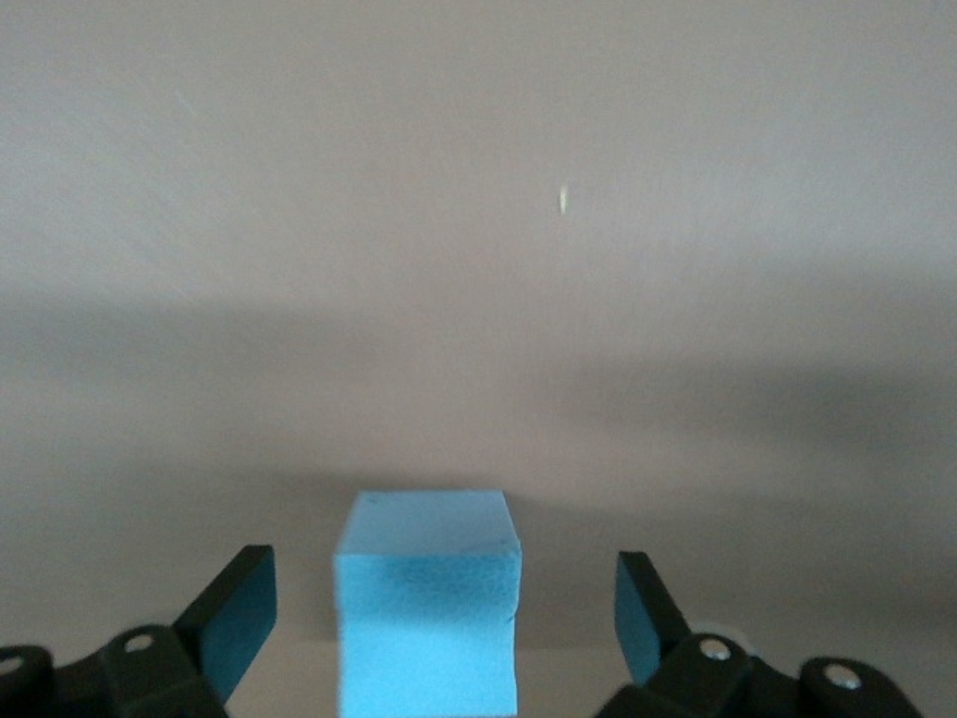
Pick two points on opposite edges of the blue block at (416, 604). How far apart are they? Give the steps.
Real size ~ 5.7 cm
Opposite edges: (337, 604), (518, 604)
Apparent size = 518 - 337 = 181 px
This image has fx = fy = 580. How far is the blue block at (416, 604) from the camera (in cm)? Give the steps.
Distance = focal length * real size / apparent size = 580 * 5.7 / 181 = 18.3 cm
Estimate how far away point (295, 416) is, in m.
0.229
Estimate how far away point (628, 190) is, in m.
0.226
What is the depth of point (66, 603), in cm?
23.3
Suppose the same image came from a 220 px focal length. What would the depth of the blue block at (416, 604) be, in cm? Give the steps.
Distance = focal length * real size / apparent size = 220 * 5.7 / 181 = 6.9 cm
